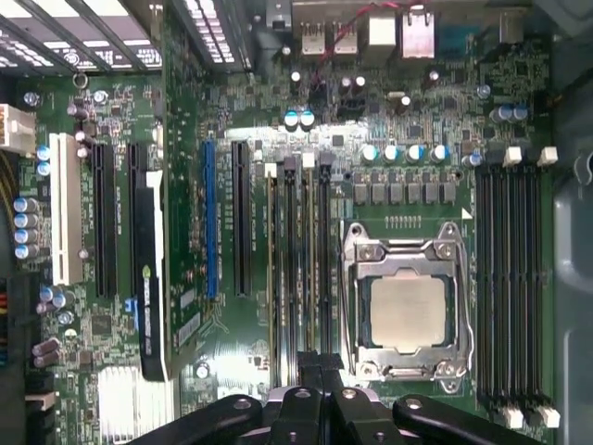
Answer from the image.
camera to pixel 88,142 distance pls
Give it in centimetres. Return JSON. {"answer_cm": 21.1}
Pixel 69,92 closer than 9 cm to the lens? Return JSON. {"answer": false}
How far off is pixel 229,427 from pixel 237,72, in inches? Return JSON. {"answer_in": 7.5}
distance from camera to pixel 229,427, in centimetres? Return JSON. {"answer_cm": 9.6}
